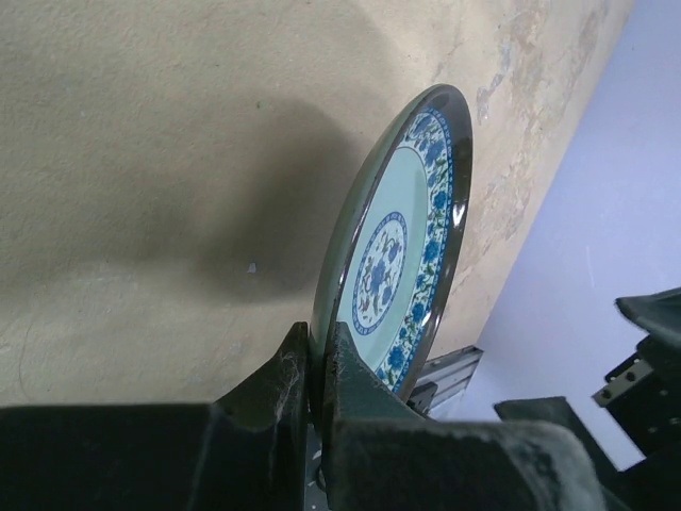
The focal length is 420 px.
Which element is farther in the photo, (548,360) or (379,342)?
(548,360)

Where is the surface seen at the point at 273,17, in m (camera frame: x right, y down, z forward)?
(-0.026, -0.087, 0.148)

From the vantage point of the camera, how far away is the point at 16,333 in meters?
0.125

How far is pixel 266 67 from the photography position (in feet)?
0.508

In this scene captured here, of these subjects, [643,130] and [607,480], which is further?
[643,130]

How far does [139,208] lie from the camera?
5.47 inches

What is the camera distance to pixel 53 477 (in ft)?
0.097

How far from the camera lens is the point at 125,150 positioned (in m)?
0.127

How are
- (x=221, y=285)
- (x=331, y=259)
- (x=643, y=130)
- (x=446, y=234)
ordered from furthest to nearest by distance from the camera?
(x=643, y=130) → (x=446, y=234) → (x=221, y=285) → (x=331, y=259)

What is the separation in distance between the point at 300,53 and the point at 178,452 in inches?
6.48

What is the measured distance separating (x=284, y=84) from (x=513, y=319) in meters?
0.590

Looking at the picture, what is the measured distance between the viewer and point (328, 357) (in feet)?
0.346

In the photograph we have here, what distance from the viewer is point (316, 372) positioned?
0.349 feet

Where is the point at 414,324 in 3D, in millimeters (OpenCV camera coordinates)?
(38, 36, 227)

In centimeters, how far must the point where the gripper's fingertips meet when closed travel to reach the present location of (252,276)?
6.2

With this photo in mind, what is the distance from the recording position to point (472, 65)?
27.8cm

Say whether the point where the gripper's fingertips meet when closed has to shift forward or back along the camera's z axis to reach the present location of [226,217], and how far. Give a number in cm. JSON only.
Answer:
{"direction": "forward", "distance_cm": 2.1}

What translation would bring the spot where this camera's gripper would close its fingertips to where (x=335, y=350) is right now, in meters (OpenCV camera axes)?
(0.006, -0.001, -0.039)

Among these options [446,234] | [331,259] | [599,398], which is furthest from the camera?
[599,398]

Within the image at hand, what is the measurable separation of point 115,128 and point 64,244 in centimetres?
3.9

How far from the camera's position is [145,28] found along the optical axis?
4.65 inches

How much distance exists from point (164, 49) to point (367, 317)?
0.121 m

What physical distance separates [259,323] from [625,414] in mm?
246

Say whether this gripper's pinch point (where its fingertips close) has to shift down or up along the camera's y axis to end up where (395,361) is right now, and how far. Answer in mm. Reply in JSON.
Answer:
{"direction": "down", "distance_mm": 28}

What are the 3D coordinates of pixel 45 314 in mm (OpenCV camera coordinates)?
(-95, 17, 129)

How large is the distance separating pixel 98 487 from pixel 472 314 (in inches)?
22.09
